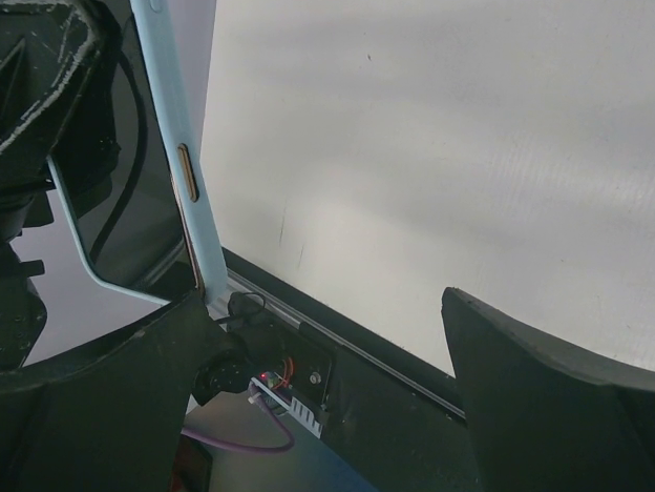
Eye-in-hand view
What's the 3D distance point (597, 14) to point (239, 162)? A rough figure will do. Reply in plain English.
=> The distance of point (597, 14) from point (239, 162) is about 420mm.
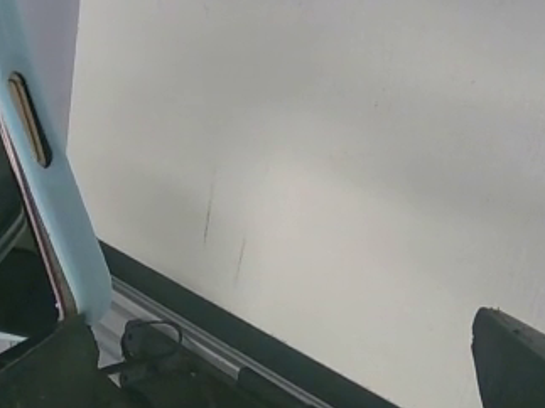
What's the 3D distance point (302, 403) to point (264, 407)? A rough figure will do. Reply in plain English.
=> The distance of point (302, 403) from point (264, 407) is about 34mm.
